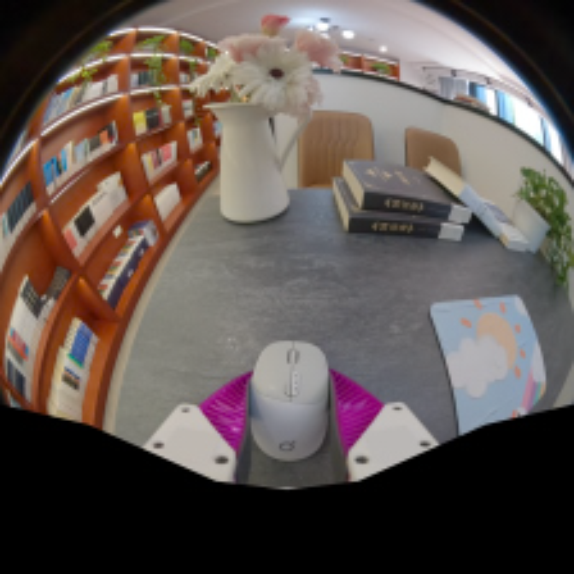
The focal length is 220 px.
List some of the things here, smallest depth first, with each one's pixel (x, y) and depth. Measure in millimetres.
1. thick black book: [375, 185]; 313 mm
2. thick black book: [354, 219]; 316 mm
3. white pitcher vase: [252, 178]; 320 mm
4. tan leather chair: [421, 144]; 727 mm
5. tan leather chair: [329, 139]; 961 mm

